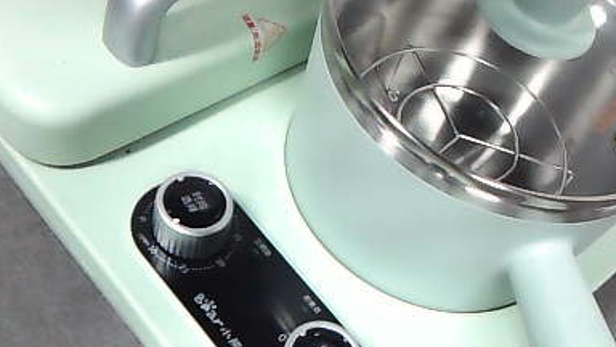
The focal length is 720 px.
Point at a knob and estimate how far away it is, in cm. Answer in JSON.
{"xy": [191, 200], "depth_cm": 30.5}
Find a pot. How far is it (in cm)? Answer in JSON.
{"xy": [483, 119], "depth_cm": 35.0}
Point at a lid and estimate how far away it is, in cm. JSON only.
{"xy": [530, 95], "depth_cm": 34.2}
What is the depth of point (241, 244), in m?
0.32
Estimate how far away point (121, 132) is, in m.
0.32
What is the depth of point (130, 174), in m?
0.33
